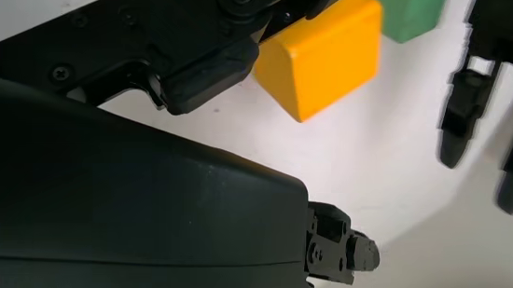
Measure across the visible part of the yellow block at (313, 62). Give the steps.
True size: about 5.9 cm
Edge pixels: (267, 92), (381, 20)
Apparent size = sqrt((381 - 267)^2 + (92 - 20)^2) = 135 px
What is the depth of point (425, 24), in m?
0.277
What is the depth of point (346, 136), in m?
0.402
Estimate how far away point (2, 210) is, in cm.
4.6
